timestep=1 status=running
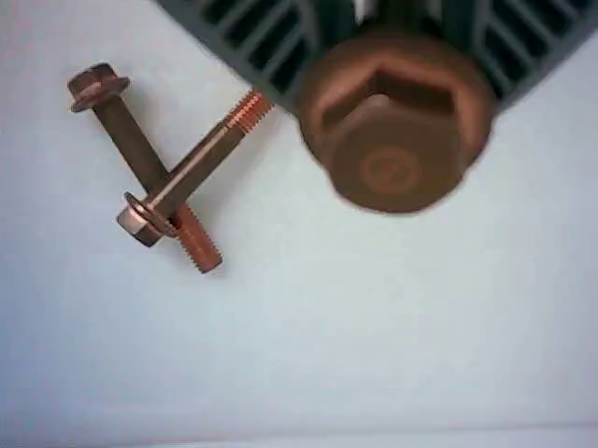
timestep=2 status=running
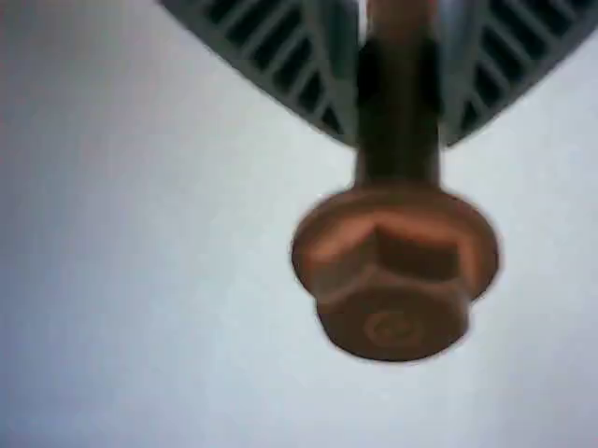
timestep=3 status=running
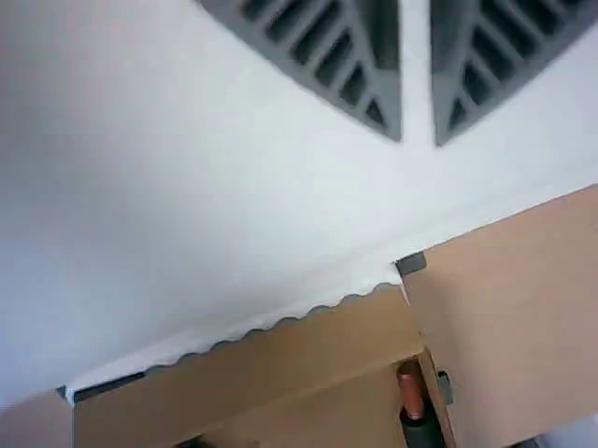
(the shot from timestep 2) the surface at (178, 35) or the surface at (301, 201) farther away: The surface at (301, 201).
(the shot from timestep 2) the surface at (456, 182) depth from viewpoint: 19.9 centimeters.
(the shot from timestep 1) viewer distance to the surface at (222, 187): 29.9 centimeters.
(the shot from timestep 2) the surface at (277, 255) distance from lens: 21.3 centimeters.
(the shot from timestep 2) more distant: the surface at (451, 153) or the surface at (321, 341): The surface at (321, 341).
